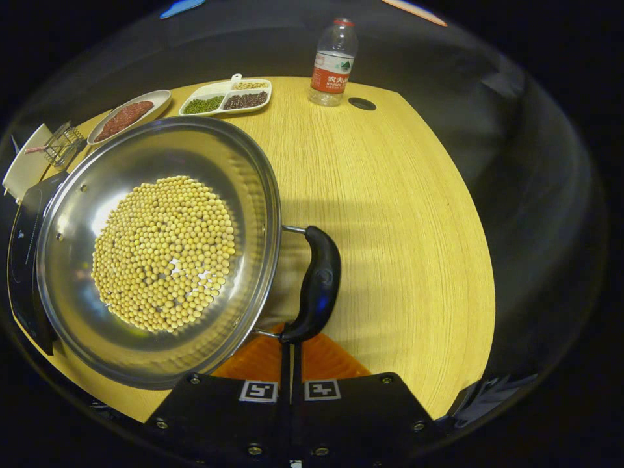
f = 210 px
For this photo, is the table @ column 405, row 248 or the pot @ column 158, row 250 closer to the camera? the pot
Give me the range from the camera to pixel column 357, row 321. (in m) 0.168 m
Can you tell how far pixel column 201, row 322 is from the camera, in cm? 14.0 cm
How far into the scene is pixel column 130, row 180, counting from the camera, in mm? 171 mm
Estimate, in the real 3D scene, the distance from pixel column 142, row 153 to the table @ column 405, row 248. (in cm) 31.9 cm
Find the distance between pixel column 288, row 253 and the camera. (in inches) 7.4 in
